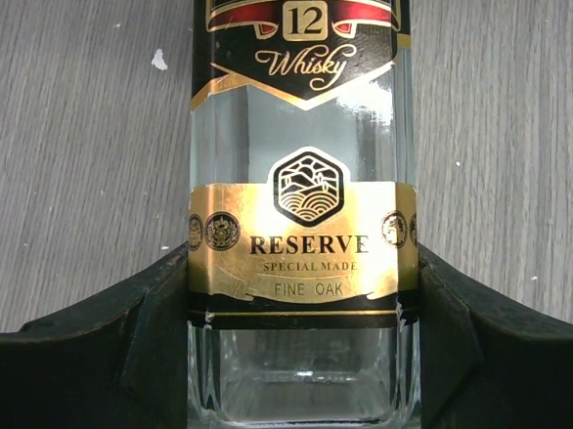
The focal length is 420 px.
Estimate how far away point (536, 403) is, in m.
0.058
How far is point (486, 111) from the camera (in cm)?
17.4
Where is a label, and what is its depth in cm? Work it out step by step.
Location: (302, 23)
Endpoints: (194, 35), (409, 35)
Size in the image = 409 - 194 = 215 px
Physical size ~ 6.2 cm
Distance = focal length * physical size / size in the image = 420 * 6.2 / 215 = 12.1 cm
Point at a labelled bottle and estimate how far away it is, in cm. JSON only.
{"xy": [305, 265], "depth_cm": 10.6}
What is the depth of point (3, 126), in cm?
18.6
